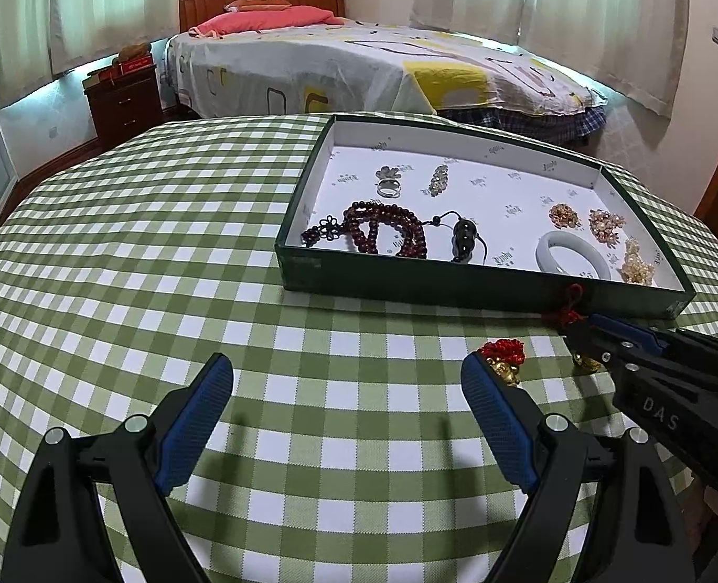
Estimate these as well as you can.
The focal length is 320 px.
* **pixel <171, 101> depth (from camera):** 164.1 cm
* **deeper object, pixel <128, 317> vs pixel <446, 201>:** Pixel <446, 201>
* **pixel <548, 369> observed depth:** 15.8 cm
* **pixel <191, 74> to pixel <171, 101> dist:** 77.9 cm
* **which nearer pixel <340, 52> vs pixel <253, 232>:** Pixel <253, 232>
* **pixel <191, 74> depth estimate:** 110.4 cm
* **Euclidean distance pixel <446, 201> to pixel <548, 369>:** 15.9 cm
